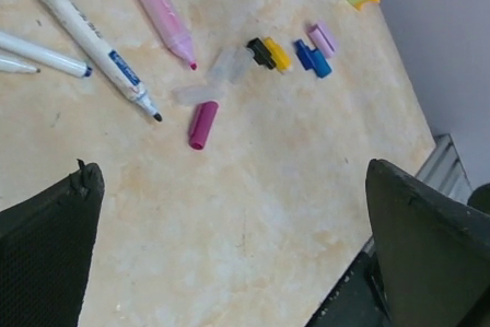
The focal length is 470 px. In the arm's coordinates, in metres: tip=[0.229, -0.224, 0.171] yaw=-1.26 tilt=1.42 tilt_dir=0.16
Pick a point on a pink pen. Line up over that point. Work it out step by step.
Pink pen: pixel (170, 25)
Where the gripper would land: (21, 246)
Gap right in the image ~ 0.067 m
Gap up in the image ~ 0.173 m
Image right, in the arm's axes = (cos(yaw), sin(yaw)) = (cos(-1.26), sin(-1.26)) = (0.306, -0.952)
Image up, in the arm's axes = (-sin(yaw), cos(yaw)) = (0.952, 0.306)
Move = gap right * image right + gap up * image up = 0.067 * (0.306, -0.952) + 0.173 * (0.952, 0.306) = (0.185, -0.011) m
New position = tip + move = (0.229, -0.224) + (0.185, -0.011) = (0.414, -0.235) m
Distance to move = sqrt(0.185**2 + (-0.011)**2) = 0.185 m
Lined up to begin with (within 0.02 m)? 0.185 >= 0.02, so no
